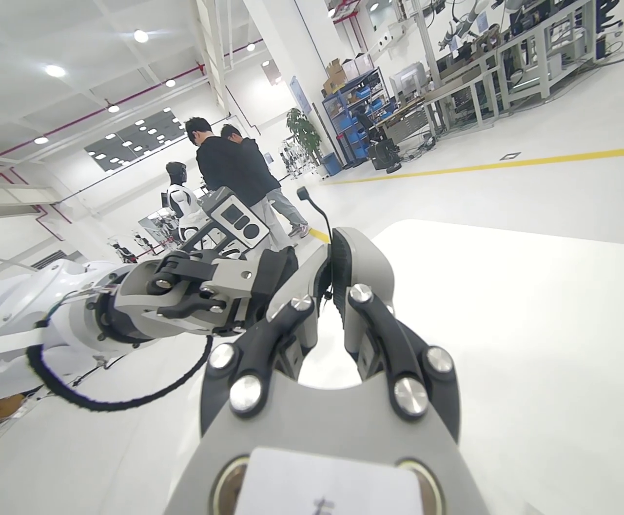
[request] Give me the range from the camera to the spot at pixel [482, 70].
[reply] Approximately 2.99 m.
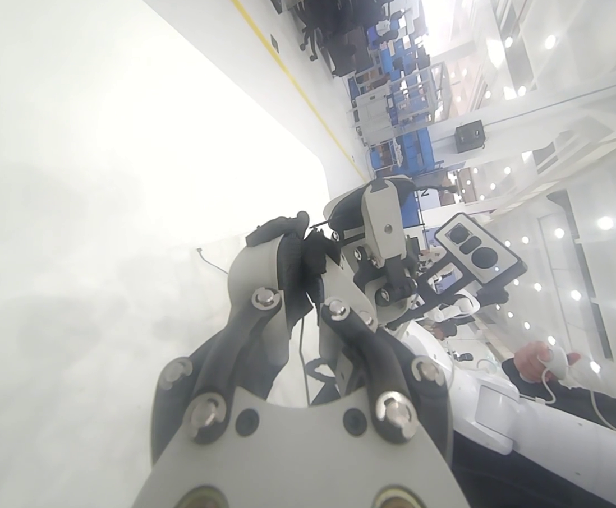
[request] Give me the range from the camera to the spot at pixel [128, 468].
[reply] Approximately 0.21 m.
